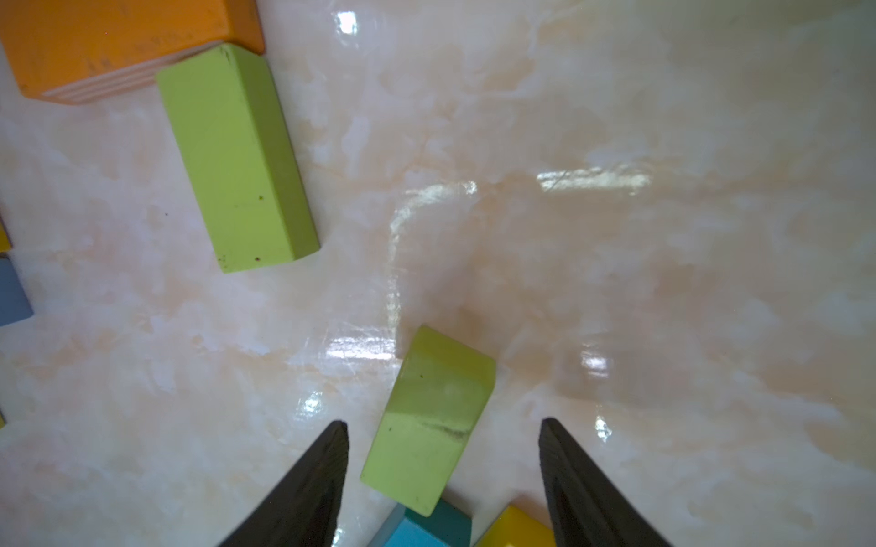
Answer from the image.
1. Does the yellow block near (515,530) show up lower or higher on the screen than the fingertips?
In the picture, the yellow block near (515,530) appears lower than the fingertips.
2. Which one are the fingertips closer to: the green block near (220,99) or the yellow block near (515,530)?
Go with the yellow block.
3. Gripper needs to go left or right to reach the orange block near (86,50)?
It's left for the orange block near (86,50).
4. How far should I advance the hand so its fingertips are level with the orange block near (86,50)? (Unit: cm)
5.3 cm in the pointing direction.
